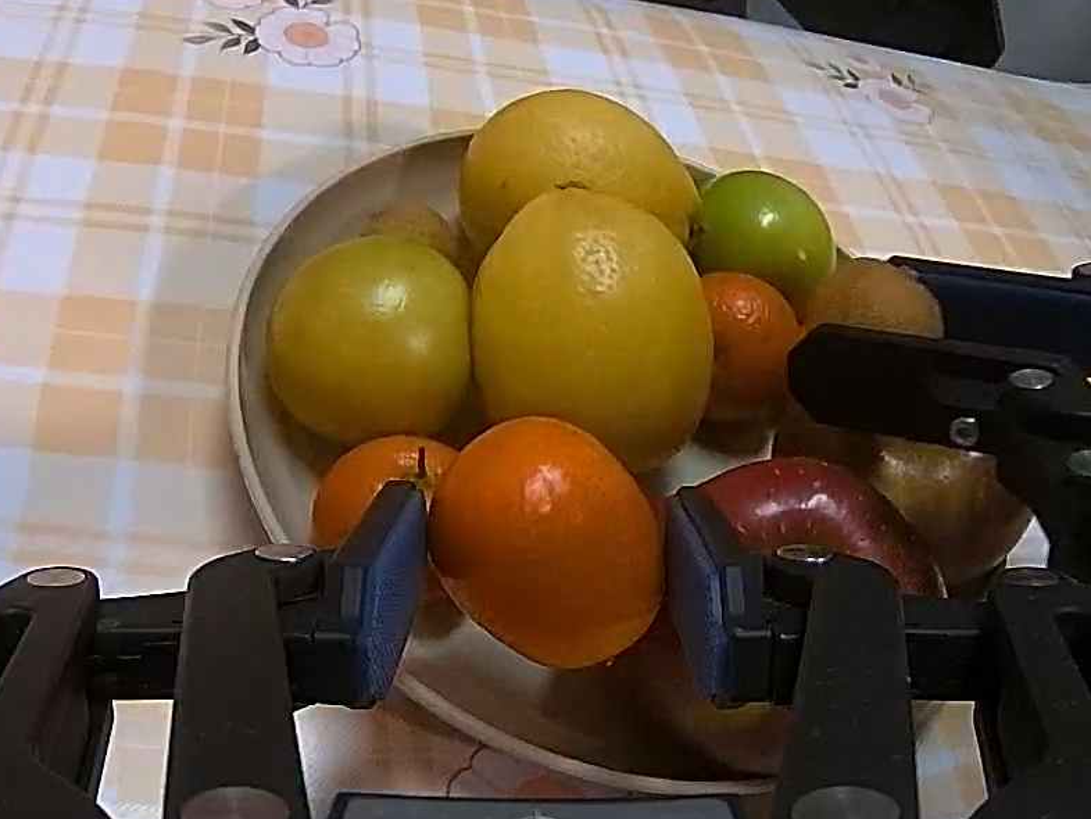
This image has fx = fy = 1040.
[request] Is the measured width of the orange near column 542, row 528 below 7 centimetres?
[reply] Yes
[request] To drag the beige plate near column 579, row 722 across to the orange near column 542, row 528, does it go up or down in the image?
[reply] Up
